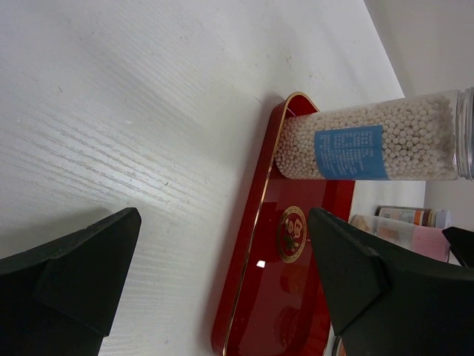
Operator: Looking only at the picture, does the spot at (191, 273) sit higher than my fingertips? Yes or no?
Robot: No
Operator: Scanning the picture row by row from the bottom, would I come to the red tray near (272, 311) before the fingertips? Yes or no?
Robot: Yes
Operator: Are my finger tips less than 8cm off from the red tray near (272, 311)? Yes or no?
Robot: No
